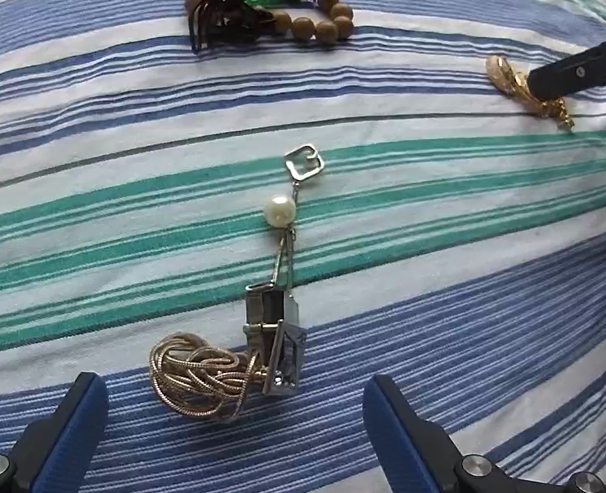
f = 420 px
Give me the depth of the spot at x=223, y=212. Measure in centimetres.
14.3 centimetres
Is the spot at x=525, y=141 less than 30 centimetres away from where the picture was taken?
yes
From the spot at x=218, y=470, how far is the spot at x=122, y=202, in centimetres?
9.5 centimetres
